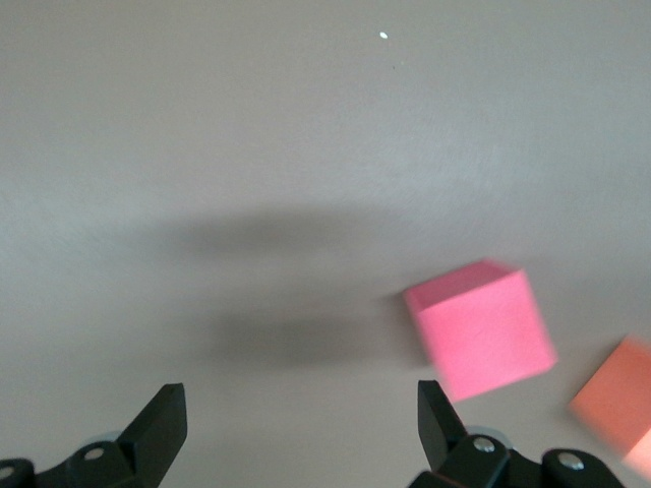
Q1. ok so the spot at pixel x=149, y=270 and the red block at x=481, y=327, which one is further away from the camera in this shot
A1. Farther: the spot at pixel x=149, y=270

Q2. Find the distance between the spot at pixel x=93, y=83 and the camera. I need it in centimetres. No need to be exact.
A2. It's roughly 28 cm from the lens.

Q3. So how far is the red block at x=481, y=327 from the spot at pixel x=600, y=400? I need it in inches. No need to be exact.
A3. Approximately 5 in.

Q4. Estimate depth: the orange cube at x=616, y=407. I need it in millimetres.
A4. Maybe 247 mm.

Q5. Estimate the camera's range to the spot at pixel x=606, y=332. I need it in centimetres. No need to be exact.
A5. It's 28 cm away.

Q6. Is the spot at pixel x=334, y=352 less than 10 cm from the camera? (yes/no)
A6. no

